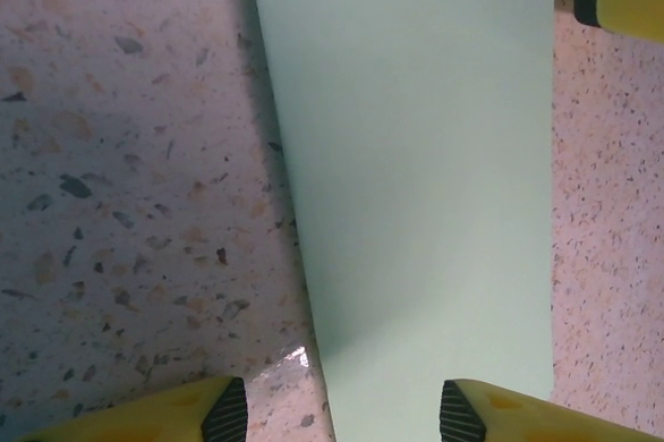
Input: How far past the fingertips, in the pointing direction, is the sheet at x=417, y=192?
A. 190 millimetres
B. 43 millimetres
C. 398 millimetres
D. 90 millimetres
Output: B
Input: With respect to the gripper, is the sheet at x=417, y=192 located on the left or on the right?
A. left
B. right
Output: B
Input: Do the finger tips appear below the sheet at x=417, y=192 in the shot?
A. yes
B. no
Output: A
